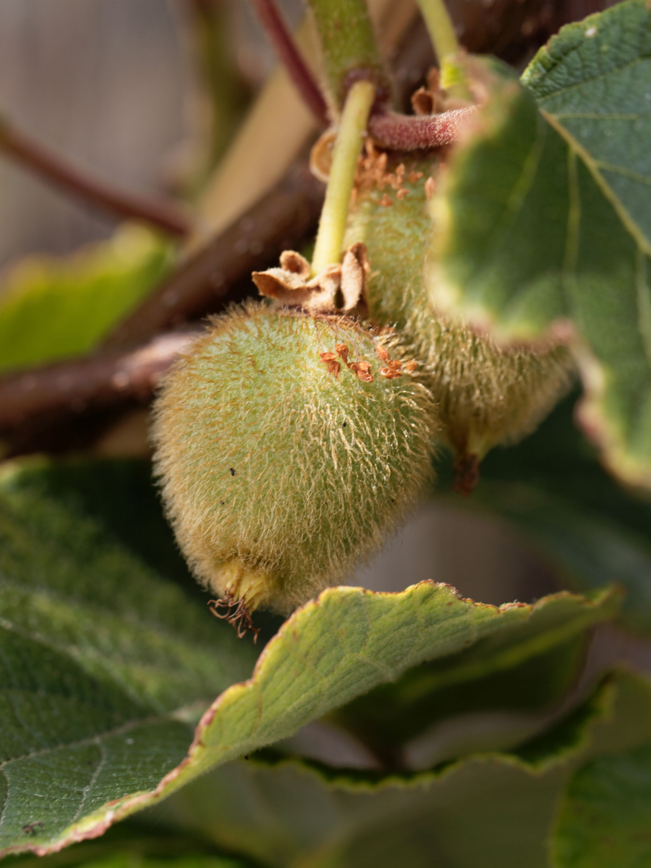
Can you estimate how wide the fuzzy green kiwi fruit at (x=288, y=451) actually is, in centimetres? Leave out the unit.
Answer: 4.2
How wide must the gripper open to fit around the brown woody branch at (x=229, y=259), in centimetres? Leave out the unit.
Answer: 1.0
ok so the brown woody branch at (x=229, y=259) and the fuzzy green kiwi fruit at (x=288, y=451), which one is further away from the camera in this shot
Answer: brown woody branch
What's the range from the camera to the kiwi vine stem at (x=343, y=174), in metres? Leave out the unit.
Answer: 0.203
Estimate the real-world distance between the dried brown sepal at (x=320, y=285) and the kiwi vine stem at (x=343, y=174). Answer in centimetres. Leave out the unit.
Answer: 1.8
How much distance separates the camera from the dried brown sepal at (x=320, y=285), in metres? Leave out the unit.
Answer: 0.202
